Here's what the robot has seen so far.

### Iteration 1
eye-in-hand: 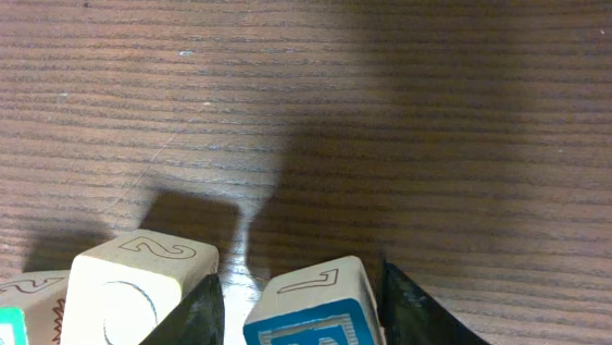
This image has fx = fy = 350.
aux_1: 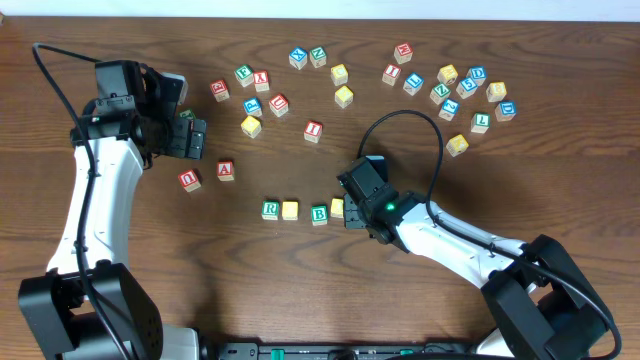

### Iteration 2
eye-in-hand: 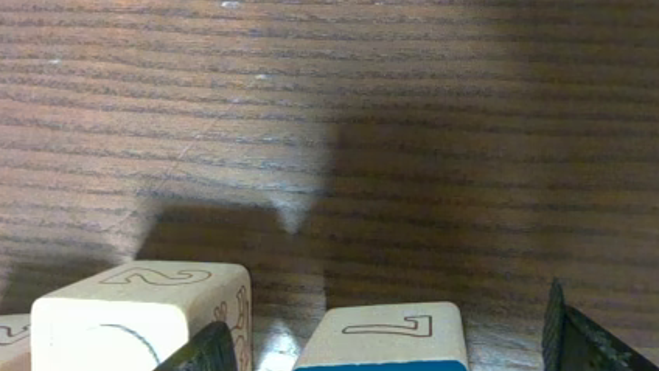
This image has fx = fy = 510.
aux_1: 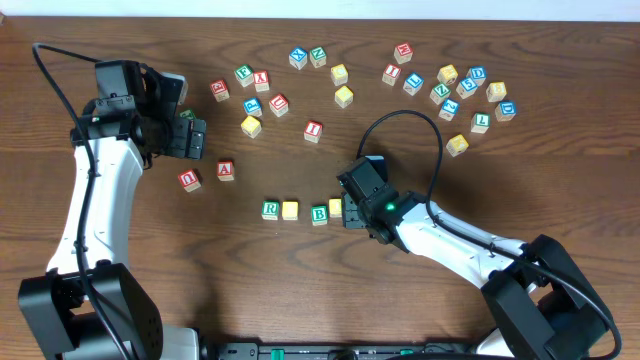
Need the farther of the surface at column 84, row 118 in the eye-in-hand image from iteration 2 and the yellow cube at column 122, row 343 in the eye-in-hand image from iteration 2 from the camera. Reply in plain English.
I think the surface at column 84, row 118 in the eye-in-hand image from iteration 2.
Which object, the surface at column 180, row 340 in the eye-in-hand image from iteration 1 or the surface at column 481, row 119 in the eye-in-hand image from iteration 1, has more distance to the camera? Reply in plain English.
The surface at column 481, row 119 in the eye-in-hand image from iteration 1.
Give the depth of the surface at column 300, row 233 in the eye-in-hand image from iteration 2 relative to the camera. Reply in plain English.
It's about 4.5 inches away.
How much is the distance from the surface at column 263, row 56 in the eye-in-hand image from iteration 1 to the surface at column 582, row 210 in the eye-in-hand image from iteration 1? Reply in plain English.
Roughly 4.2 inches in a straight line.
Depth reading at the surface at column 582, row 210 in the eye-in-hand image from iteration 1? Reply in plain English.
I'd say 4.2 inches.
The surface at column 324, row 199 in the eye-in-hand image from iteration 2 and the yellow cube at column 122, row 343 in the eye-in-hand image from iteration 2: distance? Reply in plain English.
The distance is about 1.9 inches.
